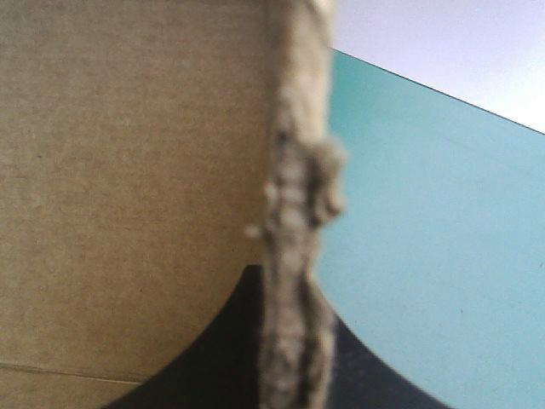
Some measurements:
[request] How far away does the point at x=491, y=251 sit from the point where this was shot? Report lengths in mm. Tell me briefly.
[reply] The z-distance from the camera to the point at x=491, y=251 is 413 mm.
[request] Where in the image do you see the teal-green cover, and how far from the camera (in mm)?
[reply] x=426, y=214, 432 mm
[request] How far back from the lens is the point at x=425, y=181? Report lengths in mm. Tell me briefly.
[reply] In this image, the depth of the point at x=425, y=181 is roughly 448 mm.
